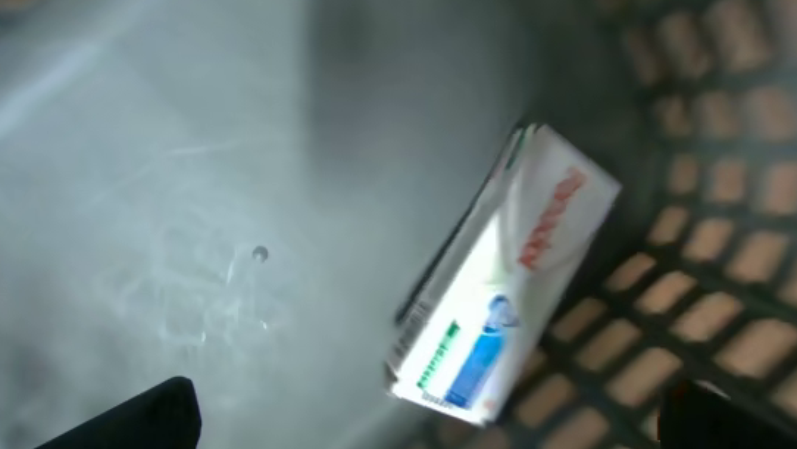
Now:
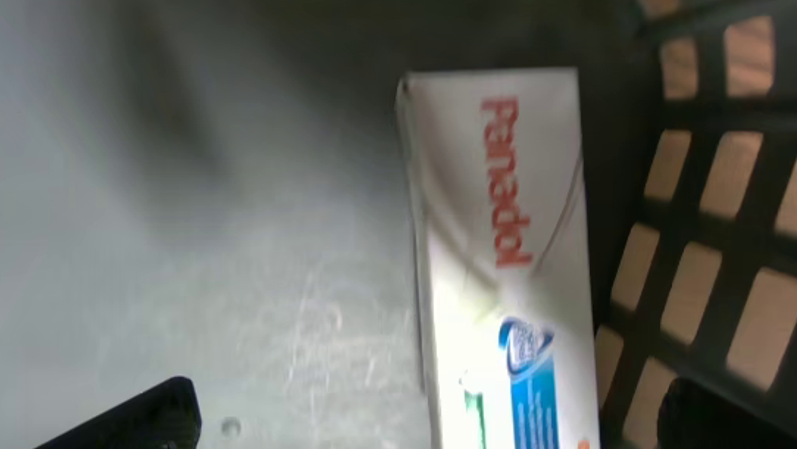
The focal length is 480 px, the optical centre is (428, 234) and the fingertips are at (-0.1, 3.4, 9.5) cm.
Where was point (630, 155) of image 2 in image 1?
[610, 255]
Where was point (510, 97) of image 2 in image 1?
[584, 175]
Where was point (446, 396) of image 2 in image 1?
[439, 315]
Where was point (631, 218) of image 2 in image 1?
[588, 292]
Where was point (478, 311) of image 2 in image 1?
[490, 278]
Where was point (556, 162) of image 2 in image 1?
[582, 227]
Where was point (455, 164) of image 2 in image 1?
[534, 187]
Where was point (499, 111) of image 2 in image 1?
[574, 177]
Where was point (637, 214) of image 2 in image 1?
[594, 291]
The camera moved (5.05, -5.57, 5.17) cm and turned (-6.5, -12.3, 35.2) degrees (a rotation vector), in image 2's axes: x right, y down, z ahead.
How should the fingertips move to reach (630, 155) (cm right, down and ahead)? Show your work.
Same point in image 1: (610, 255)
Lens distortion: small
With the camera's turn undone = (610, 255) rotated by (6.5, 12.3, -35.2) degrees = (695, 47)
Parallax in y = 47 − 155 = -108 px
Pixels from centre = 47 − 234 = -187 px
Depth = (focal length × move down − pixels from centre × move ahead) / parallax = (480 × (-5.57) − (-187) × 5.17) / (-108) = (-2673.6 − (-966.79)) / (-108) = -1706.81 / (-108) = 15.8 cm
Right of the camera = (x − centre x) × depth / focal length = (630 − 428) × 15.8 / 480 = 6.6 cm
Down from the camera = (y − centre y) × depth / focal length = (155 − 234) × 15.8 / 480 = -2.6 cm
From the fingertips = (right, down, depth) − fingertips = (6.6, -2.6, 15.8) − (-0.1, 3.4, 9.5) = (6.7, -6.0, 6.3) cm
If I closed now, would that point be between the fingertips? no
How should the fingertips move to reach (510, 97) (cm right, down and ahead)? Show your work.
Same point in image 1: (584, 175)
Lens distortion: small
With the camera's turn undone = (584, 175) rotated by (6.5, 12.3, -35.2) degrees = (618, -9)
Parallax in x = 618 − 510 = 108 px
Pixels from centre = 618 − 428 = 190 px
Depth = (focal length × move right − pixels from centre × move ahead) / parallax = (480 × 5.05 − 190 × 5.17) / 108 = (2424 − 982.3) / 108 = 1441.7 / 108 = 13.3 cm
Right of the camera = (x − centre x) × depth / focal length = (510 − 428) × 13.3 / 480 = 2.3 cm
Down from the camera = (y − centre y) × depth / focal length = (97 − 234) × 13.3 / 480 = -3.8 cm
From the fingertips = (right, down, depth) − fingertips = (2.3, -3.8, 13.3) − (-0.1, 3.4, 9.5) = (2.4, -7.2, 3.8) cm
If I closed now, would that point be between the fingertips? no
